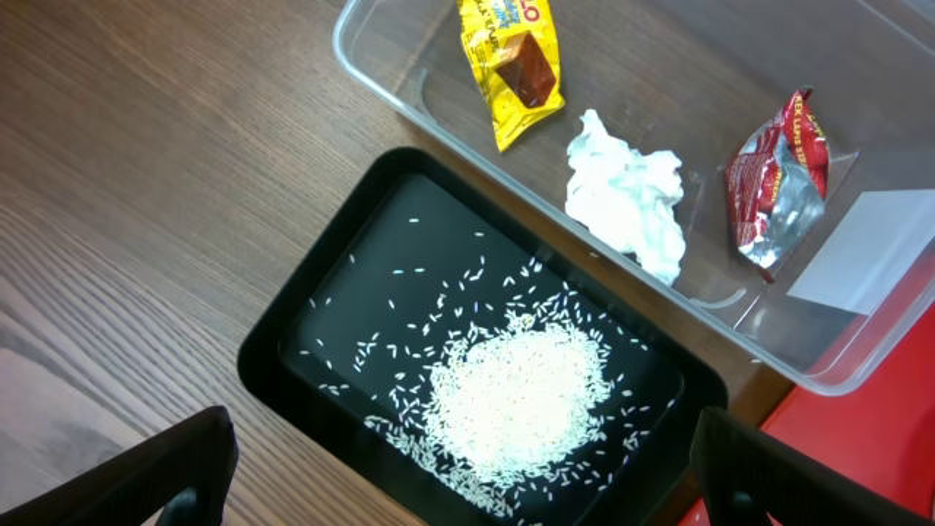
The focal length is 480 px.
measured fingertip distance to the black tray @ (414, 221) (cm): 24.6
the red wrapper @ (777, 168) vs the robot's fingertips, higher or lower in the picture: higher
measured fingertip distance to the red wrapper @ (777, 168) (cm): 27.3
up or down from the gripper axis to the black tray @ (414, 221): down
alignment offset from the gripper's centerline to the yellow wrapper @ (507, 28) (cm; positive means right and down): (2.2, -7.4)
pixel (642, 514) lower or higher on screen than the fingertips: lower
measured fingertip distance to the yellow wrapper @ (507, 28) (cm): 24.6
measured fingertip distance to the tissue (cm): 23.8
